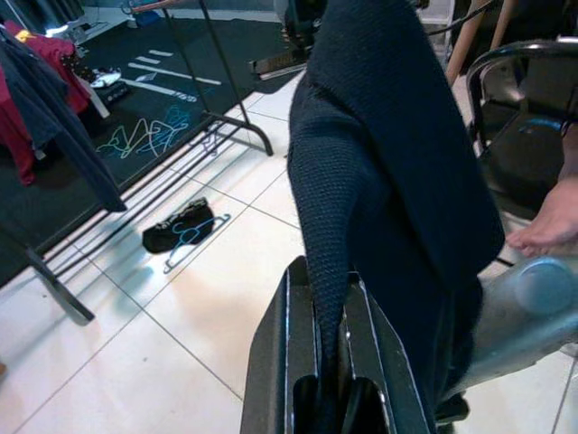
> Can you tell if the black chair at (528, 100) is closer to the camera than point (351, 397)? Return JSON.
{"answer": false}
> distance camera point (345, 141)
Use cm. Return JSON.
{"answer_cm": 9.8}
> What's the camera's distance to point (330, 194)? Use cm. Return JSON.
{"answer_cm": 8.6}
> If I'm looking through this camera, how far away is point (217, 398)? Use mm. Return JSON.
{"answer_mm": 907}
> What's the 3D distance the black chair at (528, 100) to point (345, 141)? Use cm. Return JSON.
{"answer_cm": 76.9}
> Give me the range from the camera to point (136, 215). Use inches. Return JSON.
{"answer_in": 56.8}
